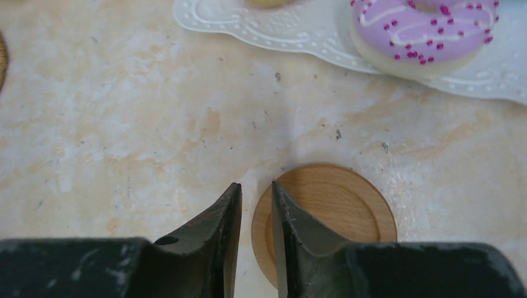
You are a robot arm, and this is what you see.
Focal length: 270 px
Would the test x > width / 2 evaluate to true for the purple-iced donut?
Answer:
yes
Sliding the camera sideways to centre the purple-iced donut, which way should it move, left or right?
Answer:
right
